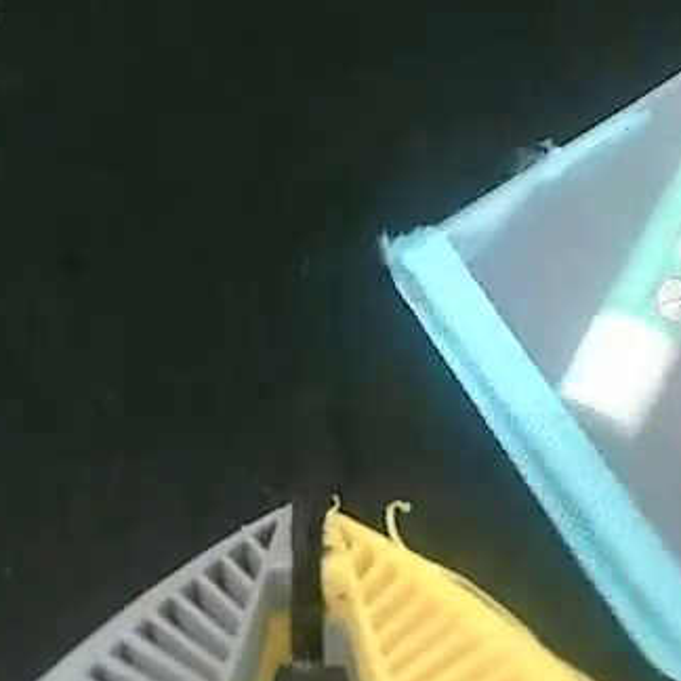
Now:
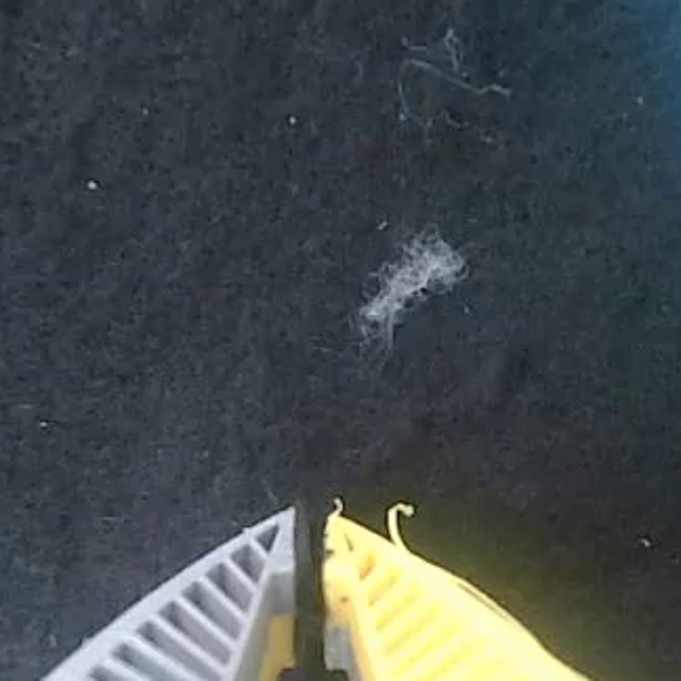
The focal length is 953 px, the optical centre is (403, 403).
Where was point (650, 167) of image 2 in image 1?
[491, 535]
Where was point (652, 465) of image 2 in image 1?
out of view
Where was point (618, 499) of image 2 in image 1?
out of view
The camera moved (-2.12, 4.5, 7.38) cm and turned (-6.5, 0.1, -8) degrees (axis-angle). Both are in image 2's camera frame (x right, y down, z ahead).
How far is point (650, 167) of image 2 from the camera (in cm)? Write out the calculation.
In image 1: (491, 535)
Lens distortion: small
With the camera's turn undone = (491, 535) rotated by (6.5, -0.1, 8) degrees = (477, 437)
Parallax in y = 437 - 167 = 270 px
Pixels from centre = 437 - 403 = 34 px
Depth = (focal length * move down - pixels from centre * move ahead) / parallax = (953 * 4.5 - 34 * 7.38) / 270 = (4288.5 - 250.92) / 270 = 4037.58 / 270 = 15.0 cm
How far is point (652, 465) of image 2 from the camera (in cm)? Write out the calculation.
In image 1: out of view, so can't triangulate
Estimated depth ~ 14.5 cm
